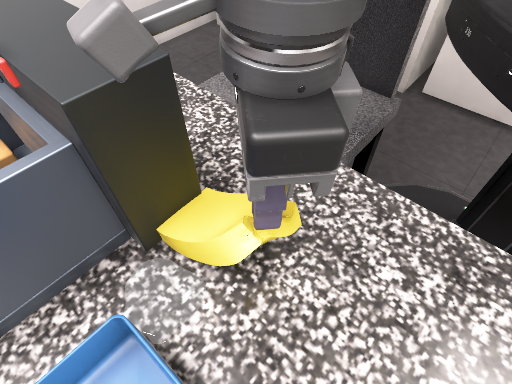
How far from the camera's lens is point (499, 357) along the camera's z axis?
28.6cm

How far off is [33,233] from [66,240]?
1.33 inches

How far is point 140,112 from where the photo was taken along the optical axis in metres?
0.255

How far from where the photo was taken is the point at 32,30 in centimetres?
27.6

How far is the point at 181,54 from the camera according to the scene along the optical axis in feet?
7.366

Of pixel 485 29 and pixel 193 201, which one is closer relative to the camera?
pixel 193 201

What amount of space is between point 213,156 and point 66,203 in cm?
21.6

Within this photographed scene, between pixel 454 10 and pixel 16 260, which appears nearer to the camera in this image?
pixel 16 260

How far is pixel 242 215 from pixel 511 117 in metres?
1.931

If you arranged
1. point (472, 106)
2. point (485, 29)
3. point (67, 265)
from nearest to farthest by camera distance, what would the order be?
point (67, 265)
point (485, 29)
point (472, 106)

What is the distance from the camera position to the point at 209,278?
1.111 feet

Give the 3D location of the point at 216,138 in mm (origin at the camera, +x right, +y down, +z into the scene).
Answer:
(-61, -82, 483)

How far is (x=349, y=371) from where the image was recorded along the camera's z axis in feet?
0.920

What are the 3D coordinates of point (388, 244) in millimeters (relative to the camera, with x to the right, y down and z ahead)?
(153, 60, 361)

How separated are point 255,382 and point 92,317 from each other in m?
0.173

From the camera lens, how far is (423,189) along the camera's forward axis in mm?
1095

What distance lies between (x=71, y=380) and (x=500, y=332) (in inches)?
15.41

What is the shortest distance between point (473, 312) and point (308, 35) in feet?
1.071

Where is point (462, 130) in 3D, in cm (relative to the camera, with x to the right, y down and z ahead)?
(110.0, -32.8, 167.2)

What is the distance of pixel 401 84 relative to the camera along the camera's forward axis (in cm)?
187.2

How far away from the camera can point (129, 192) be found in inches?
11.45

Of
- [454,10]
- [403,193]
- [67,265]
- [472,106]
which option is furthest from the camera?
[472,106]

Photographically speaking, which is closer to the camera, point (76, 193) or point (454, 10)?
point (76, 193)
